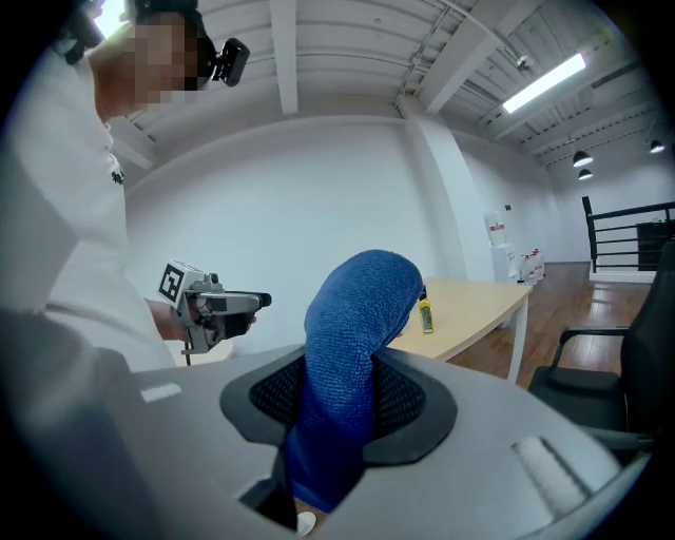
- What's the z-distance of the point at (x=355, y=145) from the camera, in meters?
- 1.44 metres.
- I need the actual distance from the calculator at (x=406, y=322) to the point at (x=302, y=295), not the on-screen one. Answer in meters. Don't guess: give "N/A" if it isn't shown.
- N/A
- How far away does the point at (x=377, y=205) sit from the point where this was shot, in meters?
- 1.46 metres.
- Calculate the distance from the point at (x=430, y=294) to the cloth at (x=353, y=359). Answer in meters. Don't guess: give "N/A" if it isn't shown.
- 1.14 metres.
